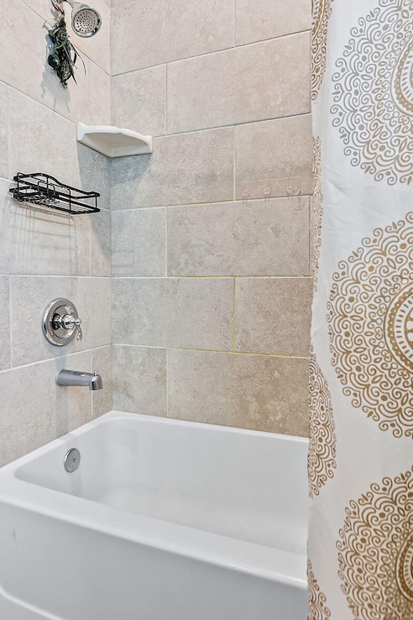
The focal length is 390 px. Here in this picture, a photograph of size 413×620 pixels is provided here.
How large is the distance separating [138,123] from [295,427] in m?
1.37

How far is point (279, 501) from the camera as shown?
144 centimetres

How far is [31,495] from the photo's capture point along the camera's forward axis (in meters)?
1.04

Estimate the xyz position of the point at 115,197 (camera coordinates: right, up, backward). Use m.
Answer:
(-0.39, 0.49, -1.72)

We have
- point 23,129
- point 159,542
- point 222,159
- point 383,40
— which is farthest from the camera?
point 222,159

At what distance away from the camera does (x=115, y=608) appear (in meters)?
0.87

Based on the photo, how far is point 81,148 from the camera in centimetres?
154

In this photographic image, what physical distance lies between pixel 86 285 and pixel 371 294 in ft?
4.08

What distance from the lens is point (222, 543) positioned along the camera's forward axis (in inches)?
32.5

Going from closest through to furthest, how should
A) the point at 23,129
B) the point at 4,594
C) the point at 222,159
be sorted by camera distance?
1. the point at 4,594
2. the point at 23,129
3. the point at 222,159

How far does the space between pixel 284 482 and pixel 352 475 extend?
91cm

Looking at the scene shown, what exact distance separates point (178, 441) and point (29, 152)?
3.85 feet

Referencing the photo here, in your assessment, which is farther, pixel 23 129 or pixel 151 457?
pixel 151 457

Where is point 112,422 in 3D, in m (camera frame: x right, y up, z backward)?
(-0.39, -0.47, -1.67)

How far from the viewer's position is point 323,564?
630 mm

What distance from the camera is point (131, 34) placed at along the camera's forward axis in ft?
5.39

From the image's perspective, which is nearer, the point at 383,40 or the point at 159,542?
the point at 383,40

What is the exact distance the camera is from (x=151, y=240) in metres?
1.66

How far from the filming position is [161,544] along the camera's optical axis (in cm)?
82

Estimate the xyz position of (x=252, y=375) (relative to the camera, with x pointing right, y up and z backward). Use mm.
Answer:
(177, -253, -1511)

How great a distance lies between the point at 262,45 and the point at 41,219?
1.00 m

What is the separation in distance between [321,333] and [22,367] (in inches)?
40.7

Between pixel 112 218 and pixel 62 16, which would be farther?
pixel 112 218
